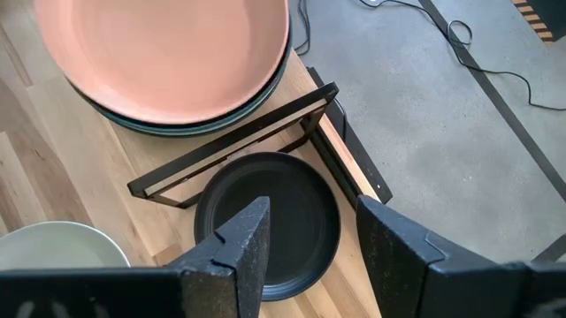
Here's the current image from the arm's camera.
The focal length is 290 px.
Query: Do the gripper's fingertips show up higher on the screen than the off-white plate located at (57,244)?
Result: Yes.
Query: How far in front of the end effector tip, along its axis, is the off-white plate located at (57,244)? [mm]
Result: 205 mm.
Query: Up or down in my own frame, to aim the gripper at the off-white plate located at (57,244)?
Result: Down.
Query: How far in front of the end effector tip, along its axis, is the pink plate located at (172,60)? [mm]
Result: 194 mm.
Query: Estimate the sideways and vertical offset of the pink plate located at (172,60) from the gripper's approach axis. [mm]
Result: Left 123 mm / up 48 mm.
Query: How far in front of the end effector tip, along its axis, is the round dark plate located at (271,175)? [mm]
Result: 285 mm.
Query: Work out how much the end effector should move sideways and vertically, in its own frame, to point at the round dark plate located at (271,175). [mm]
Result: Left 35 mm / down 112 mm.
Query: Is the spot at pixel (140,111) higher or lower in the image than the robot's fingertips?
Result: Higher.
